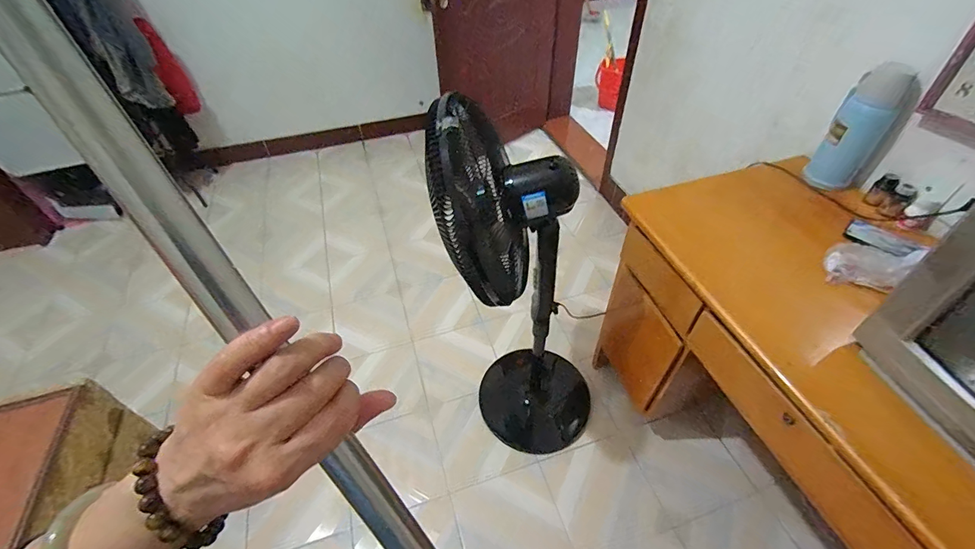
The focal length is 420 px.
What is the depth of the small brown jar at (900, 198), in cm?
99.4
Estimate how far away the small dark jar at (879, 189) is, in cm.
102.9
